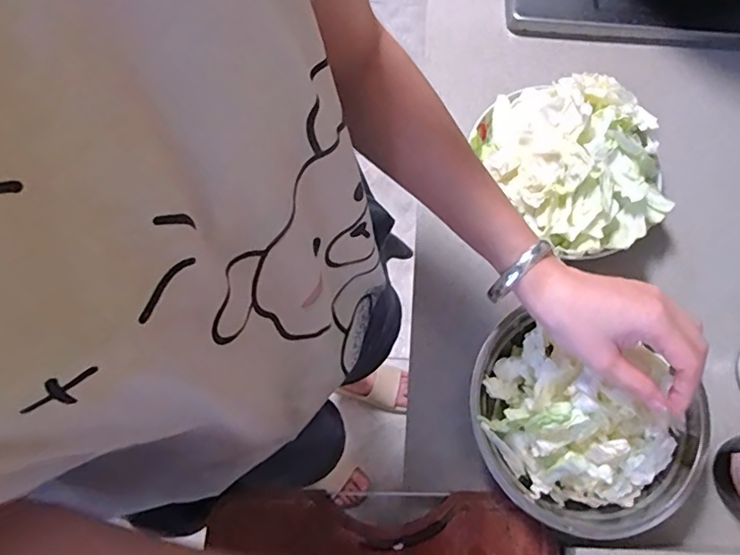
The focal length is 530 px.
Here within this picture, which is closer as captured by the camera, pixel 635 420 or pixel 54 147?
pixel 54 147

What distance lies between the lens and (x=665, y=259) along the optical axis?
48.9 cm

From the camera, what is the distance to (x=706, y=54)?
59.7 centimetres

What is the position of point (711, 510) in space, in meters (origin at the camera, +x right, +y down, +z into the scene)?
(0.286, 0.196, 0.407)

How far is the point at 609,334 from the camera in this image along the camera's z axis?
0.32 m

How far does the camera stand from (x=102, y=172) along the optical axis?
18.8 centimetres

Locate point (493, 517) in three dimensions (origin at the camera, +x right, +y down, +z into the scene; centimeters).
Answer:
(9.8, 18.7, 40.1)

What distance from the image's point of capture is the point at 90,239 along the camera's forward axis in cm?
19.0

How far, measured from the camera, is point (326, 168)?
0.28m

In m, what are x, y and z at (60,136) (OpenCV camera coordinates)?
(-0.094, -0.044, 0.177)

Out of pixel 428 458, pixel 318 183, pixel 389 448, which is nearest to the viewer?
pixel 318 183

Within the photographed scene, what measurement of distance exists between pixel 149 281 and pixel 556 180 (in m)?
0.36

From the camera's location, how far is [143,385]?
22.8cm

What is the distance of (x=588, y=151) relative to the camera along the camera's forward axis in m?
0.44

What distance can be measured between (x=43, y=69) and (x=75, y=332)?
0.270 ft

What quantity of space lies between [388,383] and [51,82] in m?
1.16

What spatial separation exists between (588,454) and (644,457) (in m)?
0.05

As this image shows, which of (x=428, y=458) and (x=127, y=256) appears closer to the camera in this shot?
(x=127, y=256)

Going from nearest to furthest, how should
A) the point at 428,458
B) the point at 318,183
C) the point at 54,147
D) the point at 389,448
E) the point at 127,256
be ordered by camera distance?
the point at 54,147
the point at 127,256
the point at 318,183
the point at 428,458
the point at 389,448

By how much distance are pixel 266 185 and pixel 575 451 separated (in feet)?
0.96

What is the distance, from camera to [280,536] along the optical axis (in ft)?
1.32

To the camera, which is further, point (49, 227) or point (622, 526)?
point (622, 526)

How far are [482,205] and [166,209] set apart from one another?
20.9cm
